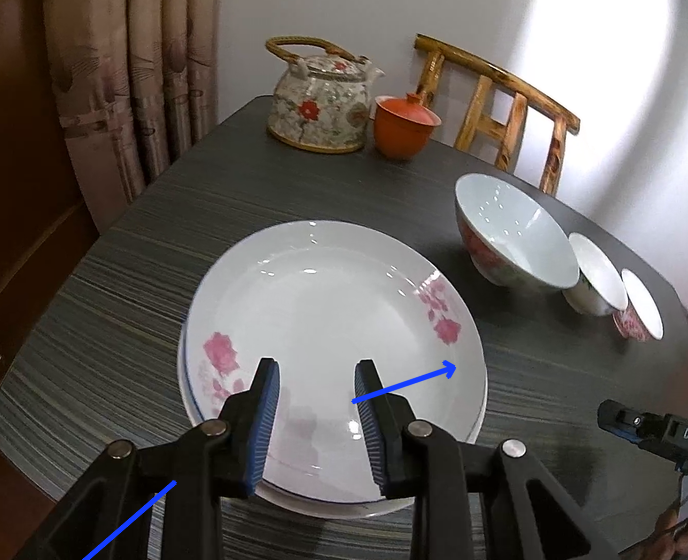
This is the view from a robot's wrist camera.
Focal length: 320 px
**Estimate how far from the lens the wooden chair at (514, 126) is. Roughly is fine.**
about 534 millimeters

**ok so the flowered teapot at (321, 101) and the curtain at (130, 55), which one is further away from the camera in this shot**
the curtain

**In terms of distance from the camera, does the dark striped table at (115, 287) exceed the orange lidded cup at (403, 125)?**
nope

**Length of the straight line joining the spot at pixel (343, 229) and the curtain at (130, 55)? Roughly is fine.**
about 609 millimeters

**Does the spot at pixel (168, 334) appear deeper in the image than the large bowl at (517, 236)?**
nope

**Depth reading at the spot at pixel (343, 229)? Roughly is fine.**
about 211 millimeters

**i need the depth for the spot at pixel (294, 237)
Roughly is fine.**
about 200 millimeters

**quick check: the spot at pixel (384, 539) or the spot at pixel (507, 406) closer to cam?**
the spot at pixel (384, 539)

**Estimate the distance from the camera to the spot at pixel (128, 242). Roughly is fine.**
about 214 millimeters

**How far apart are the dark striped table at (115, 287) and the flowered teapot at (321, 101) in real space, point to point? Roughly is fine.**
about 281 millimeters

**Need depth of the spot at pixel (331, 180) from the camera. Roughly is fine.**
about 327 millimeters

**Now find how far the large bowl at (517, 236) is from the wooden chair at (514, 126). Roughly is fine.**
about 392 millimeters

